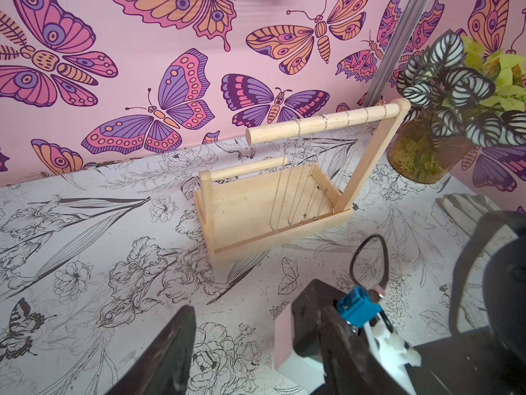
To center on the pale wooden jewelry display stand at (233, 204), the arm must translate left.
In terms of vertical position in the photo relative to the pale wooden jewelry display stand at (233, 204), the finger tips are further down.
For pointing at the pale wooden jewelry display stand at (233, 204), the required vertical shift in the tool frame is down.
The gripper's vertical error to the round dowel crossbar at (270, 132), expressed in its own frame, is 3 centimeters up.
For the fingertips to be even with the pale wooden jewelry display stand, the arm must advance 36 centimeters.
